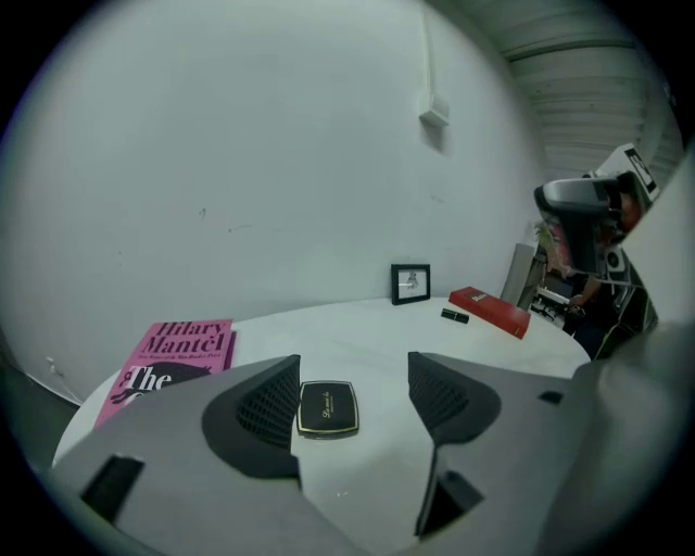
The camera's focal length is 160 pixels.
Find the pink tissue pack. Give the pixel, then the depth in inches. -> No pink tissue pack in view
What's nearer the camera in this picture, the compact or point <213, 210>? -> The compact
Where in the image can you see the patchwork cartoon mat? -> No patchwork cartoon mat in this image
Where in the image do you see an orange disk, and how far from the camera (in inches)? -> Not in the image
